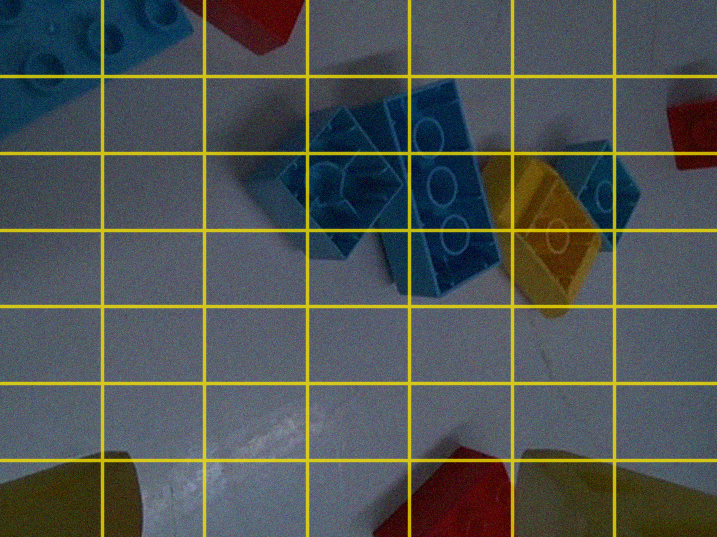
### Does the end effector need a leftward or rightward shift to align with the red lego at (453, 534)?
Should be right.

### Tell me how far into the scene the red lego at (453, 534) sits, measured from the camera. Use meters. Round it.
About 0.22 meters.

